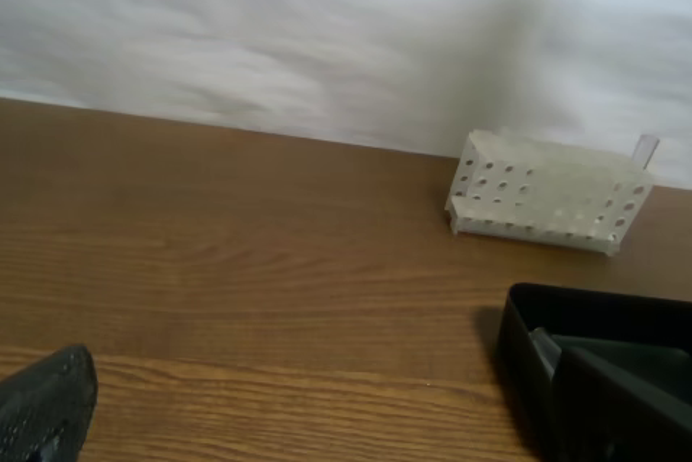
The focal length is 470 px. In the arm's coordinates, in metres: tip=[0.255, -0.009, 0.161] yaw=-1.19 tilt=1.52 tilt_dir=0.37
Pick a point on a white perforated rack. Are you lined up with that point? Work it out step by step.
White perforated rack: at (546, 191)
Where the gripper would land if lowered straight down: below the picture
Gap right in the picture ~ 0.236 m
Gap up in the picture ~ 0.356 m
Picture right, in the arm's axes = (cos(yaw), sin(yaw)) = (cos(-1.19), sin(-1.19)) = (0.372, -0.928)
Picture up, in the arm's axes = (-sin(yaw), cos(yaw)) = (0.928, 0.372)
Move = gap right * picture right + gap up * picture up = 0.236 * (0.372, -0.928) + 0.356 * (0.928, 0.372) = (0.418, -0.087) m
New position = tip + move = (0.255, -0.009) + (0.418, -0.087) = (0.673, -0.096) m
Distance to move = sqrt(0.418**2 + (-0.087)**2) = 0.427 m
Lined up (within 0.02 m)? 0.427 >= 0.02, so no
